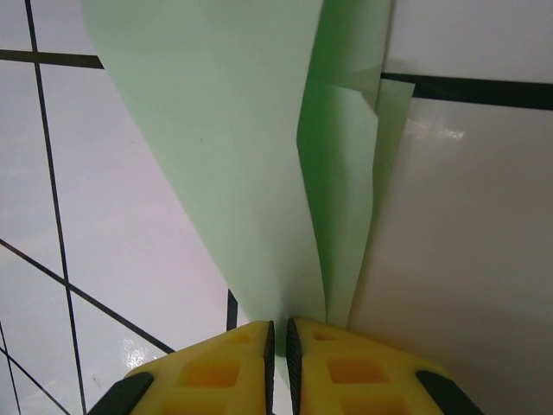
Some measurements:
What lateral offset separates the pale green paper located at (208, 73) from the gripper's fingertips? Left by 1.9 cm.
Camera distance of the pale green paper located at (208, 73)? 8.6 cm.
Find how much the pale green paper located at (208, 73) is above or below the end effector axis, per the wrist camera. Up by 6.5 cm.
